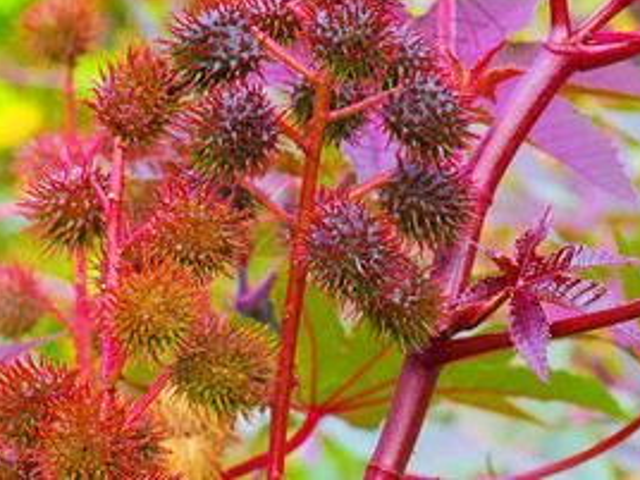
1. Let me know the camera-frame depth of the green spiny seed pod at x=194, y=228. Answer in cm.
41.9 centimetres.
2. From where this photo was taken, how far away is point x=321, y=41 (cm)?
41.4 centimetres.
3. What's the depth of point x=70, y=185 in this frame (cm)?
43.7 centimetres.
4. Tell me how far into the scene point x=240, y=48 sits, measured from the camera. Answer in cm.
42.5 centimetres.
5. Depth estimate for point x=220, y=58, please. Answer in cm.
42.6 centimetres.
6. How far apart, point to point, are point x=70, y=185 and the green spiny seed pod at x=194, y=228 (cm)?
4.0 centimetres.
